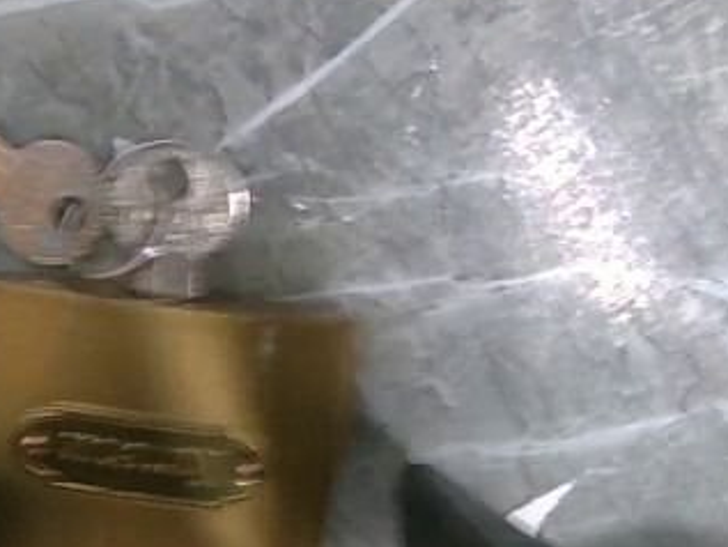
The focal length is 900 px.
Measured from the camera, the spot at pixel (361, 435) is 15cm away.
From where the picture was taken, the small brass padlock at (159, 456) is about 13cm away.
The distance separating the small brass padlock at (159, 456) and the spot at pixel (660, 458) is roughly 8cm.
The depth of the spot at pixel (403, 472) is 15cm.
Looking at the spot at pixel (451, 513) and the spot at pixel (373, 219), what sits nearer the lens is the spot at pixel (451, 513).
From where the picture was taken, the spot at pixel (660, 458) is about 16cm away.
